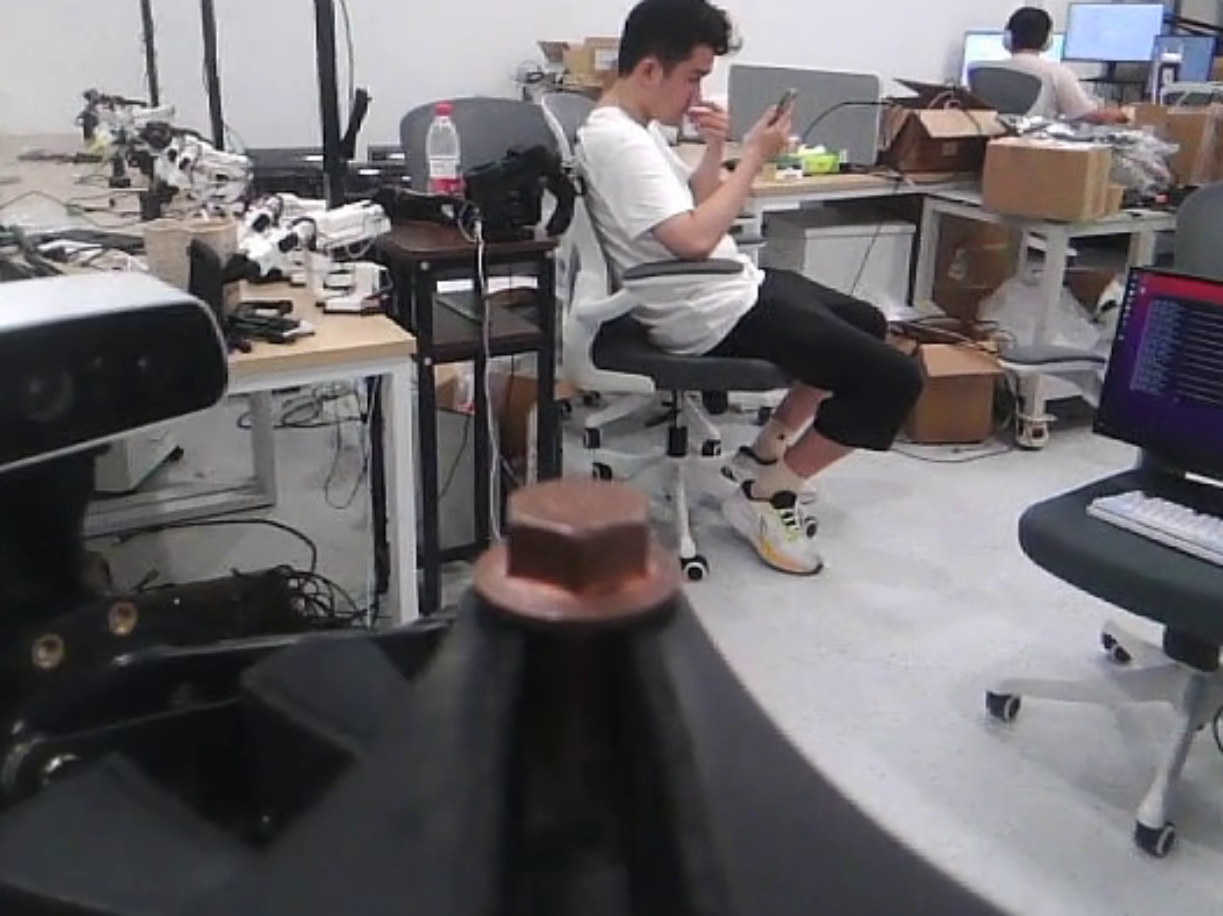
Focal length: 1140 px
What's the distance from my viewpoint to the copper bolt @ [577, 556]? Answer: I'd say 0.113 m.
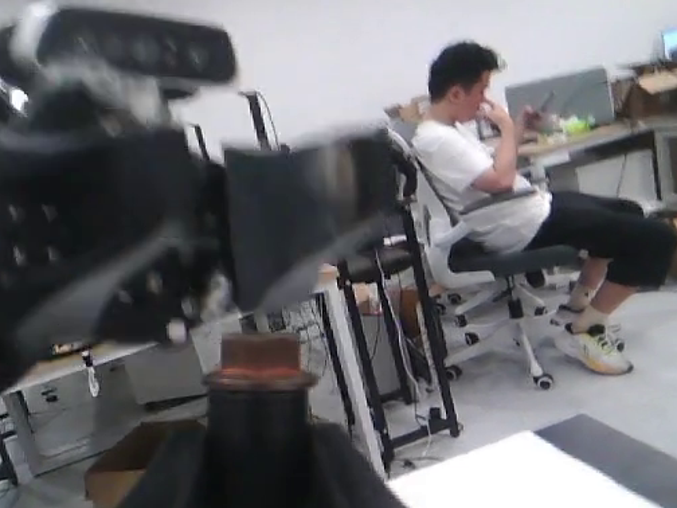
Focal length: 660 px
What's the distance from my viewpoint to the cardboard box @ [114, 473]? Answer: I'd say 1.932 m.
